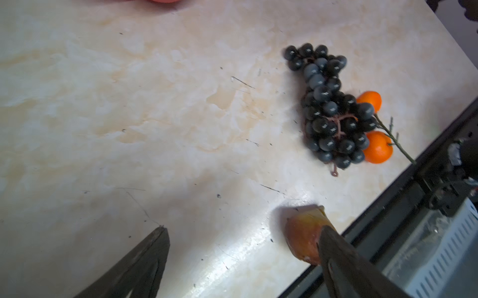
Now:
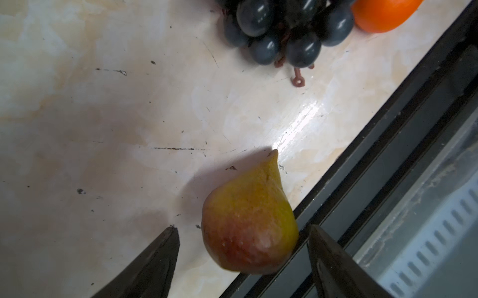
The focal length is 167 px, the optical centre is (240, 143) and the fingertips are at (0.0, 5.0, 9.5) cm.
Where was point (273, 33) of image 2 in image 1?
[331, 151]
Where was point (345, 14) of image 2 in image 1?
[361, 154]
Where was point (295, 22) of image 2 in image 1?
[343, 151]
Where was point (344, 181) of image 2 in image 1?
[355, 238]
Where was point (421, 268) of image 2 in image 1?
out of view
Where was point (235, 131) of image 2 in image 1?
[301, 189]
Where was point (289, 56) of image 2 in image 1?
[336, 162]
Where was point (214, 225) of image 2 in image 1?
[305, 229]
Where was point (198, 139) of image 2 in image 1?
[282, 187]
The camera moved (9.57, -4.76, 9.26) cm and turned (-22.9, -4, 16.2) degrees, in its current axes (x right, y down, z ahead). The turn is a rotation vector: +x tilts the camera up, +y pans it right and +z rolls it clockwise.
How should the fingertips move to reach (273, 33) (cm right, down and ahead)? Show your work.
Same point in image 1: (331, 151)
Lens distortion: small
Without the rotation = (331, 151) rotated by (22.9, 4, -16.2) degrees = (345, 49)
Disparity in x = 345 − 273 = 72 px
Pixels from centre = 345 − 240 = 105 px
Depth = (focal length × move right − pixels from centre × move ahead) / disparity = (167 × 9.57 − 105 × 9.26) / 72 = (1598.19 − 972.3) / 72 = 625.89 / 72 = 8.7 cm
Right of the camera ≈ 1.7 cm
Down from the camera ≈ -5.4 cm
Offset = (right, down, depth) − fingertips = (1.7, -5.4, 8.7) − (0.0, 5.0, 9.5) = (1.7, -10.4, -0.8) cm
Is that point where the fingertips would close? no
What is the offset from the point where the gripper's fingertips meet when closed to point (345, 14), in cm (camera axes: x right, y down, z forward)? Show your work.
Same point in image 1: (361, 154)
Lens distortion: small
Without the rotation = (361, 154) rotated by (22.9, 4, -16.2) degrees = (382, 41)
Disparity in x = 382 − 345 = 37 px
Pixels from centre = 382 − 240 = 142 px
Depth = (focal length × move right − pixels from centre × move ahead) / disparity = (167 × 9.57 − 142 × 9.26) / 37 = (1598.19 − 1314.92) / 37 = 283.27 / 37 = 7.7 cm
Right of the camera ≈ 4.8 cm
Down from the camera ≈ -5.6 cm
Offset = (right, down, depth) − fingertips = (4.8, -5.6, 7.7) − (0.0, 5.0, 9.5) = (4.8, -10.6, -1.8) cm
Is that point where the fingertips would close? no
